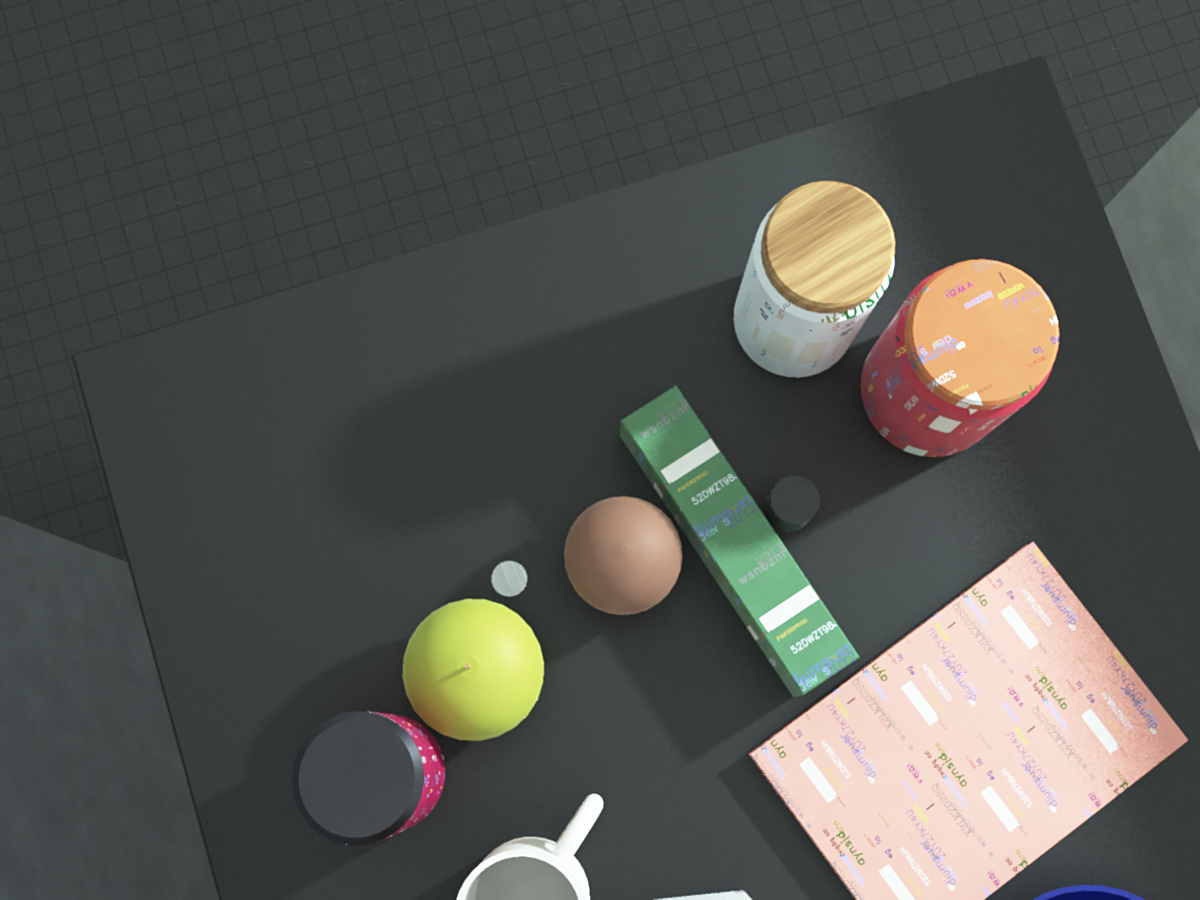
Query: Let me know whether the can at (367, 776) is farther from the camera than 46 centimetres. Write 1 for yes and 0 for no.
Result: 1
Query: How distant is the jar at (959, 357) from the cylinder at (791, 503)?
Result: Roughly 14.2 centimetres
Query: Distance of the jar at (959, 357) from the lens?
Result: Roughly 82.2 centimetres
Query: I need to know if the box at (736, 543) is closer than 200 centimetres to the camera. Write 1 for yes and 0 for no.
Result: 1
Query: Can you tell me which is farther away, the surface at (234, 295) or the cylinder at (791, 503)?
Result: The surface at (234, 295)
Query: Camera distance of the surface at (17, 96)?
Result: Roughly 196.6 centimetres
